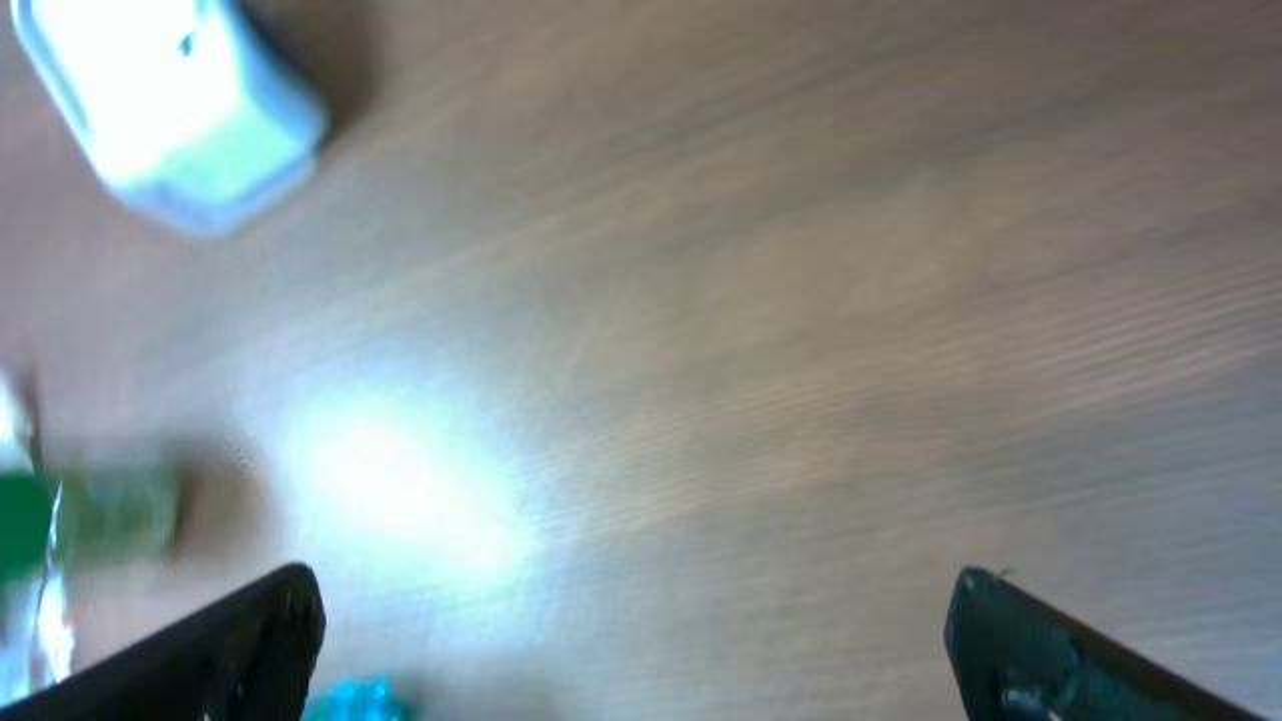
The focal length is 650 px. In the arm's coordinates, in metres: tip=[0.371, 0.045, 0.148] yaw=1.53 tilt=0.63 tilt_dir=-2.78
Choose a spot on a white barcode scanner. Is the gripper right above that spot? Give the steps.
White barcode scanner: at (197, 119)
Going straight down, the gripper lands at: (751, 509)
Gap right in the picture: about -0.245 m
Gap up in the picture: about 0.173 m
Picture right, in the arm's axes = (cos(yaw), sin(yaw)) = (cos(1.53), sin(1.53)) = (0.041, 0.999)
Picture up, in the arm's axes = (-sin(yaw), cos(yaw)) = (-0.999, 0.041)
Move = gap right * picture right + gap up * picture up = -0.245 * (0.041, 0.999) + 0.173 * (-0.999, 0.041) = (-0.183, -0.238) m
Target = tip + move = (0.371, 0.045) + (-0.183, -0.238) = (0.188, -0.193) m
Length of the move = sqrt((-0.183)^2 + (-0.238)^2) = 0.300 m
Lined up (within 0.02 m)? 0.300 >= 0.02, so no
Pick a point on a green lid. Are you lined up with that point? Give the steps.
Green lid: at (29, 531)
Going straight down, the gripper lands at: (751, 509)
Gap right in the picture: about -0.329 m
Gap up in the picture: about -0.017 m
Picture right, in the arm's axes = (cos(yaw), sin(yaw)) = (cos(1.53), sin(1.53)) = (0.041, 0.999)
Picture up, in the arm's axes = (-sin(yaw), cos(yaw)) = (-0.999, 0.041)
Move = gap right * picture right + gap up * picture up = -0.329 * (0.041, 0.999) + (-0.017) * (-0.999, 0.041) = (0.003, -0.329) m
Target = tip + move = (0.371, 0.045) + (0.003, -0.329) = (0.374, -0.284) m
Length of the move = sqrt(0.003^2 + (-0.329)^2) = 0.329 m
Lined up (within 0.02 m)? 0.329 >= 0.02, so no
